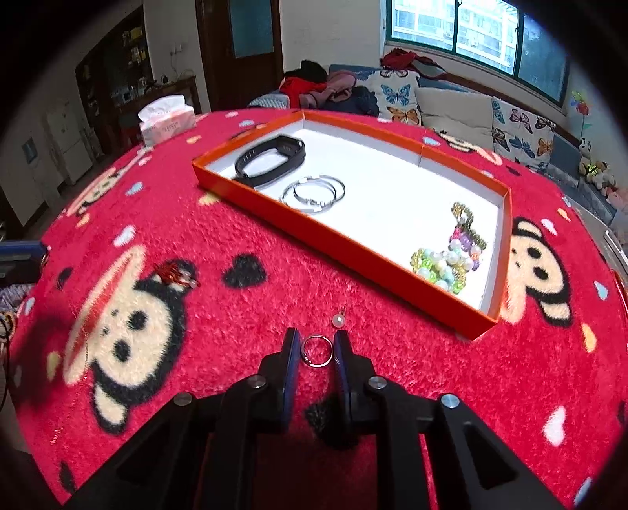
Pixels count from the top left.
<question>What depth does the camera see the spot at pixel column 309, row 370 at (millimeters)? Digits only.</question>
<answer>126</answer>
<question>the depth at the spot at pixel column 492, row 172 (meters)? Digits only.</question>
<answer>0.267</answer>
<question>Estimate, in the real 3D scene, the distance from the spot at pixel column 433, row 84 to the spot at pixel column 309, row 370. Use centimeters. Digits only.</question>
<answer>187.7</answer>
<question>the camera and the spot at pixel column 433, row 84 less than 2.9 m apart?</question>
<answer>yes</answer>
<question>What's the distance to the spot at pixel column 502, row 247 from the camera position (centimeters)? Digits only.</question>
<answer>15.6</answer>
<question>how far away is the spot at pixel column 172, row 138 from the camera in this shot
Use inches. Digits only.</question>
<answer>15.0</answer>
